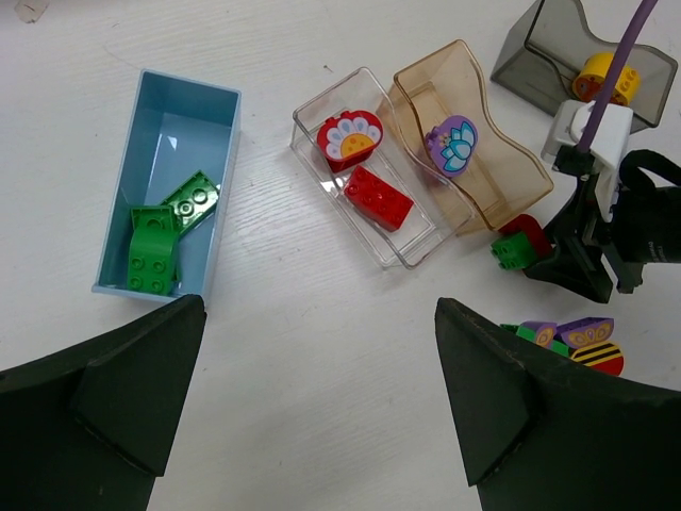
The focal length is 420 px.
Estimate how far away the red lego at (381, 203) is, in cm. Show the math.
Real size ~ 6.3 cm
Endpoints: (348, 181), (404, 218)
Size in the image = sqrt((404 - 348)**2 + (218 - 181)**2) = 67 px
Depth = focal length * real size / size in the image = 420 * 6.3 / 67 = 39.5 cm
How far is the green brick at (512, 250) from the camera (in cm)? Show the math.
Real size ~ 3.5 cm
Endpoints: (505, 236), (521, 268)
Size in the image = sqrt((521 - 505)**2 + (268 - 236)**2) = 36 px
Depth = focal length * real size / size in the image = 420 * 3.5 / 36 = 40.8 cm
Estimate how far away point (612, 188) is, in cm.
28.7
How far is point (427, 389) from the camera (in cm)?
40.1
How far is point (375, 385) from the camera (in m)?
0.392
